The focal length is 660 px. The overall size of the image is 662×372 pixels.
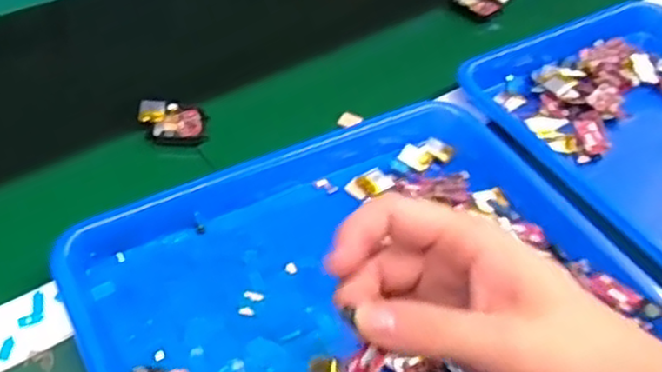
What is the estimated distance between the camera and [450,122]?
1.724 feet

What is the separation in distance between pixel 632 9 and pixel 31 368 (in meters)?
0.597

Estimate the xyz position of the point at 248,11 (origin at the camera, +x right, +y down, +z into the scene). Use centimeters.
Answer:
(-18.7, -38.6, 142.3)

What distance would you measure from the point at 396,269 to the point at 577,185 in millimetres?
244

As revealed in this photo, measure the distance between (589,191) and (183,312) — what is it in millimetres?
299

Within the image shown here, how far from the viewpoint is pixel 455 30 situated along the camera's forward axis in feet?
2.223

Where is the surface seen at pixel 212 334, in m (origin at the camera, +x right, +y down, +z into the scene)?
(-0.074, 0.089, 0.401)

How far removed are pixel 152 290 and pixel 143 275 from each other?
12 millimetres

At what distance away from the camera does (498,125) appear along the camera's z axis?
1.811 feet

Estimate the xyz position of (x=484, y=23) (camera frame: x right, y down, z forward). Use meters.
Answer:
(0.137, -0.157, 0.664)

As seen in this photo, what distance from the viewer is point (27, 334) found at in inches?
14.92

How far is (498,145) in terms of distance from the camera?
51.3cm

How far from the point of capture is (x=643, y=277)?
0.465m

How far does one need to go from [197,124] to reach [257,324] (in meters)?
0.173

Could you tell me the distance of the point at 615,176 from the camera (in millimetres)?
546

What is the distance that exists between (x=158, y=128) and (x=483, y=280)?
292 mm

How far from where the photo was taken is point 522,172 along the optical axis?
0.506m

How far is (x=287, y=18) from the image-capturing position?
146.1 centimetres
